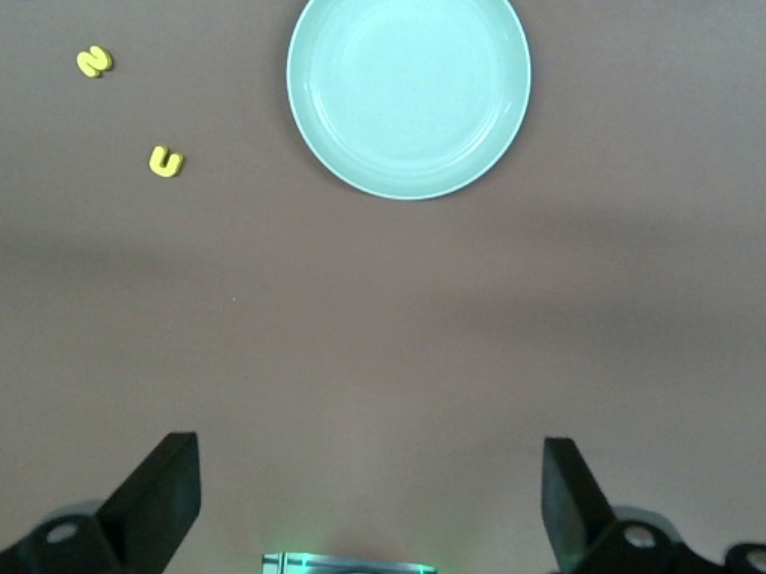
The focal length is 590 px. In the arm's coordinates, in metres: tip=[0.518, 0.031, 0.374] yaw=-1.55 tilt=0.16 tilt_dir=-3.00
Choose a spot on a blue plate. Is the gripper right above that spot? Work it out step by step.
Blue plate: at (408, 64)
Going straight down, the gripper lands at: (388, 192)
Gap right in the picture ≈ 0.019 m
Gap up in the picture ≈ 0.107 m
Picture right, in the arm's axes = (cos(yaw), sin(yaw)) = (cos(-1.55), sin(-1.55)) = (0.021, -1.000)
Picture up, in the arm's axes = (-sin(yaw), cos(yaw)) = (1.000, 0.021)
Move = gap right × picture right + gap up × picture up = 0.019 × (0.021, -1.000) + 0.107 × (1.000, 0.021) = (0.107, -0.017) m
Goal = tip + move = (0.518, 0.031) + (0.107, -0.017) = (0.625, 0.014) m
Length of the move = √(0.107² + (-0.017)²) = 0.108 m
Lined up (within 0.02 m)? 0.108 ≥ 0.02, so no
